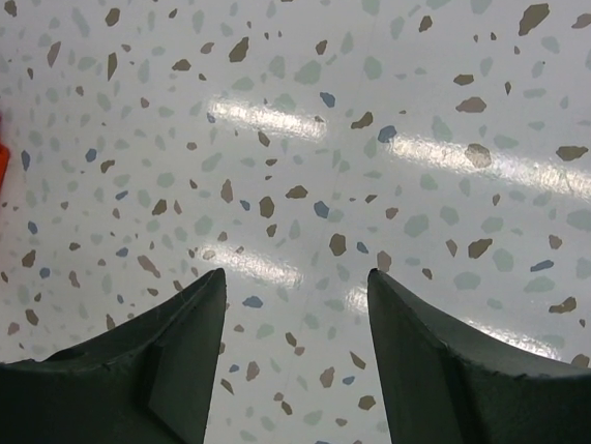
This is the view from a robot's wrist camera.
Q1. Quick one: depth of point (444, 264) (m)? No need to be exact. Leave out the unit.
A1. 0.32

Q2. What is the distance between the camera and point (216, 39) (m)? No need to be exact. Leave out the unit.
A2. 0.36

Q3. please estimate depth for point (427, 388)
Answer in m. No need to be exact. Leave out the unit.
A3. 0.08

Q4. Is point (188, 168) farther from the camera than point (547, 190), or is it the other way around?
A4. point (188, 168)

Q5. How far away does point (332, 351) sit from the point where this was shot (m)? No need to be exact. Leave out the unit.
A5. 0.36

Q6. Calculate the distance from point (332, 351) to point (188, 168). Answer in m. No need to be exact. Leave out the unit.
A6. 0.21

